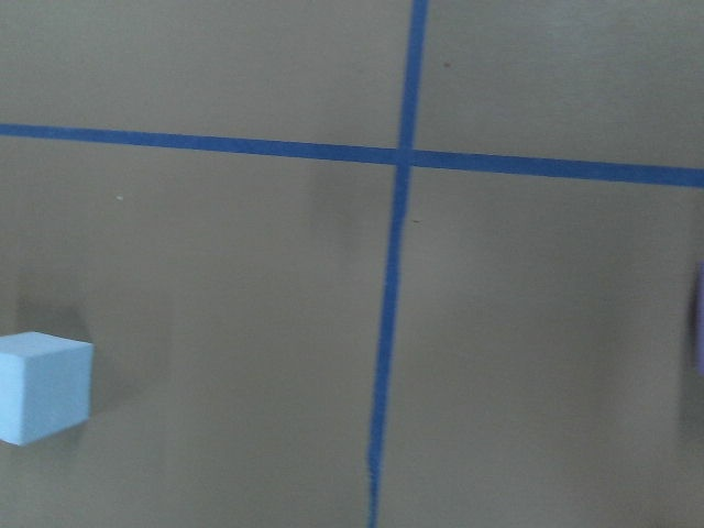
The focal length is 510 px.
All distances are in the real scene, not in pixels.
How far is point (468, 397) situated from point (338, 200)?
5.72 inches

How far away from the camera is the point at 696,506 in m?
0.267

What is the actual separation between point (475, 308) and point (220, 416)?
19.1 centimetres

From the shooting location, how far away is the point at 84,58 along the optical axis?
0.381 meters

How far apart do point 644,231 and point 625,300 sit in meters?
0.038

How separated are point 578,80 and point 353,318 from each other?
190 mm

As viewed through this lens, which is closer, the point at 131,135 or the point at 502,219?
the point at 502,219

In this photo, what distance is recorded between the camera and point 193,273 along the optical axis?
359mm

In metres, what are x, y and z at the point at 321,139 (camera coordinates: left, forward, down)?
(0.020, 0.329, -0.080)

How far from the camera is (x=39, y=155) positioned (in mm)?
396

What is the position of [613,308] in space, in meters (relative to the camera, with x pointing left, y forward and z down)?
(-0.142, 0.277, 0.025)

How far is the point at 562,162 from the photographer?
0.283m

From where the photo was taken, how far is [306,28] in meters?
0.330

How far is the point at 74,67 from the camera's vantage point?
38.4cm

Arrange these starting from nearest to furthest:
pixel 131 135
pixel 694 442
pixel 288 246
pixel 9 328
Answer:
pixel 694 442 < pixel 288 246 < pixel 131 135 < pixel 9 328

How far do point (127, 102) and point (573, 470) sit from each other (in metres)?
0.382

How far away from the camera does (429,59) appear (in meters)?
0.306

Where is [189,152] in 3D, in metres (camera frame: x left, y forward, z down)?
(0.115, 0.358, -0.078)

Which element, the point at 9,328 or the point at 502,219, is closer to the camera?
the point at 502,219

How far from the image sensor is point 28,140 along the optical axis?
400 mm

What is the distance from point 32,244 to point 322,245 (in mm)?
244

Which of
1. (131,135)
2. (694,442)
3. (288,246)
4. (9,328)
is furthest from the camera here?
(9,328)

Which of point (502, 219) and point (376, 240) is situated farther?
point (376, 240)
